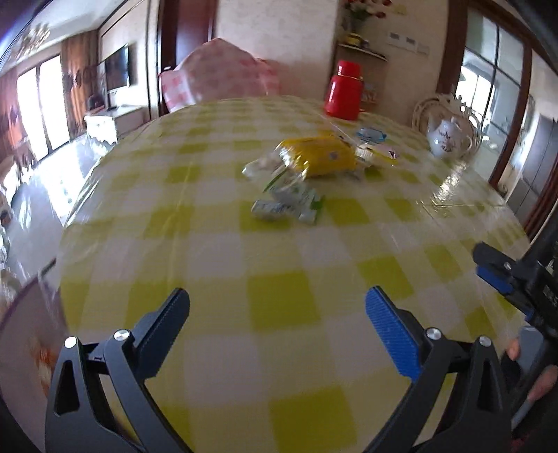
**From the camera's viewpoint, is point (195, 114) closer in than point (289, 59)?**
Yes

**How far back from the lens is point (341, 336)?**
6.1 in

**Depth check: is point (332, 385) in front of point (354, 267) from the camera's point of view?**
Yes

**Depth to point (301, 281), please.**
7.6 in

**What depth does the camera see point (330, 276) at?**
7.8 in

